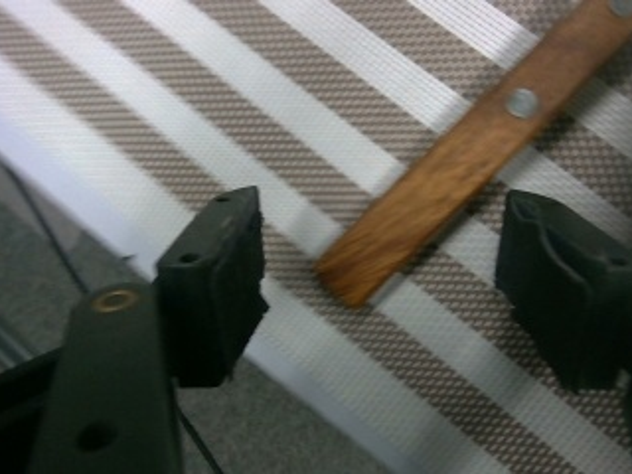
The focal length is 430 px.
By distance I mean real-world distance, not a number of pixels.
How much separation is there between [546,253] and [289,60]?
0.083 m

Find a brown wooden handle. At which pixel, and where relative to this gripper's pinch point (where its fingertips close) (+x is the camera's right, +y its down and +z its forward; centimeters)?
(467, 149), offset (2.0, -1.5, -1.3)

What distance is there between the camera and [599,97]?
0.100 m

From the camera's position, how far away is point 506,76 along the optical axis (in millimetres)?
91

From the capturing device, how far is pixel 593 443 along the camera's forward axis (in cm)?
9.9

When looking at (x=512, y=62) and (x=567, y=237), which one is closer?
(x=567, y=237)

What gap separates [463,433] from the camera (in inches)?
4.19

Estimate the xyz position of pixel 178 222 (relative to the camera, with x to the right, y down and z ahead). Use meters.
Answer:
(-0.039, -0.004, 0.125)

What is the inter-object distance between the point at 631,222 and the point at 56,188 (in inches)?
6.26

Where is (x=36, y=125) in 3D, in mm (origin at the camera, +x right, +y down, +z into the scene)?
(-84, -34, 136)

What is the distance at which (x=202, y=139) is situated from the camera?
124 mm

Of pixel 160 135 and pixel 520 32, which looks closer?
pixel 520 32

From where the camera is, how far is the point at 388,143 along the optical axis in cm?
11.2

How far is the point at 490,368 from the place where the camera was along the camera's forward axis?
0.105 m

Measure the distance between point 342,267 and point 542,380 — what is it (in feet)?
0.189

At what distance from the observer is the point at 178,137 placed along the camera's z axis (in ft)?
0.412

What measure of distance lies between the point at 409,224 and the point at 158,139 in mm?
77

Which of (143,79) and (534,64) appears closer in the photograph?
(534,64)
